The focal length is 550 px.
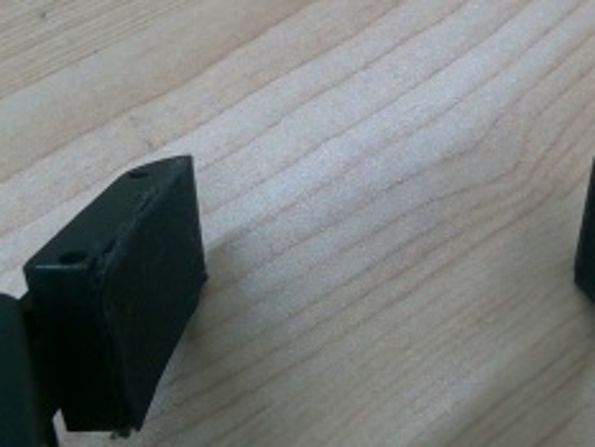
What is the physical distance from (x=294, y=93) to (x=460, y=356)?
6.4cm

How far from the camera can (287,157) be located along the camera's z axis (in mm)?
113

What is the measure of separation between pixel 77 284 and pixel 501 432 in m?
0.07

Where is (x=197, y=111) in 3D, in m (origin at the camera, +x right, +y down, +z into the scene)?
(-0.021, -0.024, 0.119)

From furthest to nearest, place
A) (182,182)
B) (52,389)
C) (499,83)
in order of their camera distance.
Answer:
(499,83)
(182,182)
(52,389)

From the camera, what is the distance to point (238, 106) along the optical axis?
0.12m

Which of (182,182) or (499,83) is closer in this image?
(182,182)

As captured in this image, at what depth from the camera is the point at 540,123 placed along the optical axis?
0.366ft

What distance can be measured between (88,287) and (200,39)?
7.8 cm

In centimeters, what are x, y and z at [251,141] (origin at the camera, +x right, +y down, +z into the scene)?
(-0.9, -1.7, 11.5)

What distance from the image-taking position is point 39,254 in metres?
0.07

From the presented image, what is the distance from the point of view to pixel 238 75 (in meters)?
0.12

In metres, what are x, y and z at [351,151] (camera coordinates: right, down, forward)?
(0.011, -0.015, 0.112)

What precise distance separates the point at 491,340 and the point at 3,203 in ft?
0.32

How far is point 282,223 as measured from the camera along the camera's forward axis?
0.11 m

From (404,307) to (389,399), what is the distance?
0.02 metres

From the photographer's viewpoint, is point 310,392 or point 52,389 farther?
point 310,392

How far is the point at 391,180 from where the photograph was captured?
0.11m

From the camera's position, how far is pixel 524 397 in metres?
0.09

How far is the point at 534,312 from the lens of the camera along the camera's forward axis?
9.6 centimetres

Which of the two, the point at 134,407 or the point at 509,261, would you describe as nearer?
the point at 134,407

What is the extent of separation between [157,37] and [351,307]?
0.249 ft

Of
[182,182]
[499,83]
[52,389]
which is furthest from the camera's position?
[499,83]
